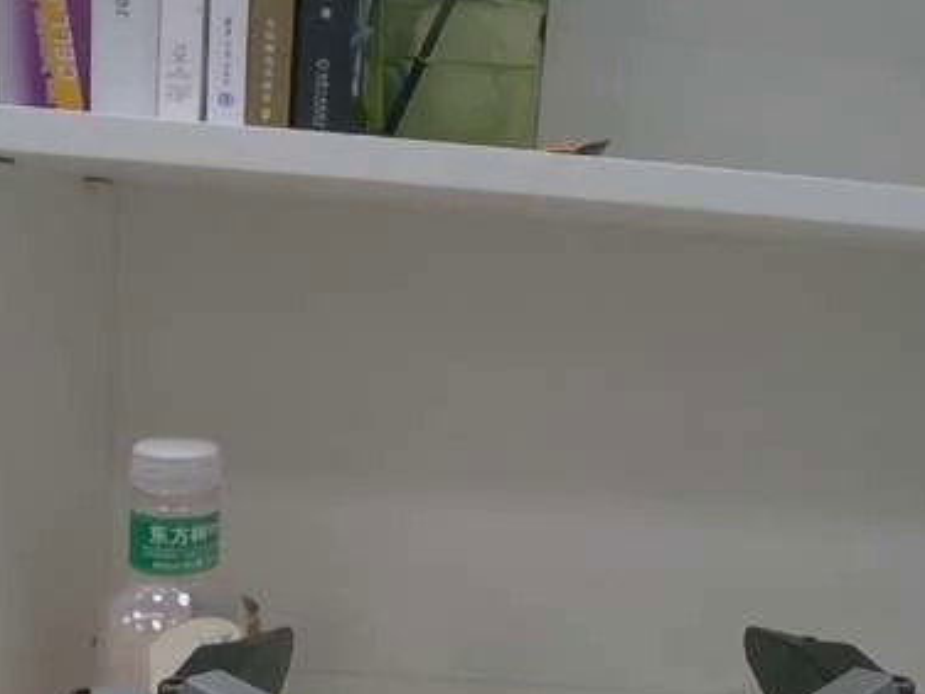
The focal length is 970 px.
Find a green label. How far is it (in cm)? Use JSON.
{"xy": [163, 545], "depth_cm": 43.8}
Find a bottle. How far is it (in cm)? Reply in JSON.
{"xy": [476, 97], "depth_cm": 50.7}
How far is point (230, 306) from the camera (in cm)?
64.0
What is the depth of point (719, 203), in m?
0.41
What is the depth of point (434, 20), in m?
0.50
